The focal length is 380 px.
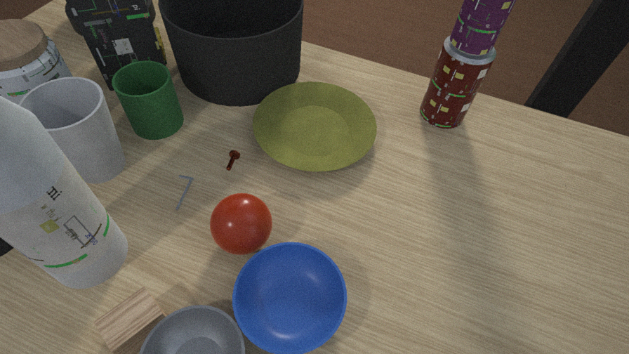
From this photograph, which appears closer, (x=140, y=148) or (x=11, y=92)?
(x=11, y=92)

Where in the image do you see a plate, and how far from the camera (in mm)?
[314, 126], 545 mm

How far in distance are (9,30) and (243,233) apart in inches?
14.06

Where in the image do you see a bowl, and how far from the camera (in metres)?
[289, 298], 0.396 metres

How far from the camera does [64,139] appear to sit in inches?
15.47

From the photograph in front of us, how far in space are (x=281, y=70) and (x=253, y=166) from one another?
152 mm

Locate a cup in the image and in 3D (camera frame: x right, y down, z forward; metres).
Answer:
(84, 136), at (-0.244, -0.043, 0.403)

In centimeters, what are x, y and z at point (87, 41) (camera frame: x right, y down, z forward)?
(-30.2, -17.9, 50.4)

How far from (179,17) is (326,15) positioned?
4.534ft

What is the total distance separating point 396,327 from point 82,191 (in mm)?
324

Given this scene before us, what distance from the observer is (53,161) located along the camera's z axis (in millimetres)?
290

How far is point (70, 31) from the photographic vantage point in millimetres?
654

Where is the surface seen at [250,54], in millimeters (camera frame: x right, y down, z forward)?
(-84, -160, 497)

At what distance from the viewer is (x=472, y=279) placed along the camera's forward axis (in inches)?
16.67

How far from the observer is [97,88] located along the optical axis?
1.374ft

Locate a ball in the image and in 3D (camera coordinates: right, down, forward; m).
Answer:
[241,223], at (-0.073, 0.047, 0.379)

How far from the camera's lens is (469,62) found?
18.28 inches

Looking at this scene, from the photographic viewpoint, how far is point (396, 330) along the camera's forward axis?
38.7 centimetres

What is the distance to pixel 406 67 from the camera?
5.330ft

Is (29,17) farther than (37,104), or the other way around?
(29,17)

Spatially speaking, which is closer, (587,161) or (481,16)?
(481,16)
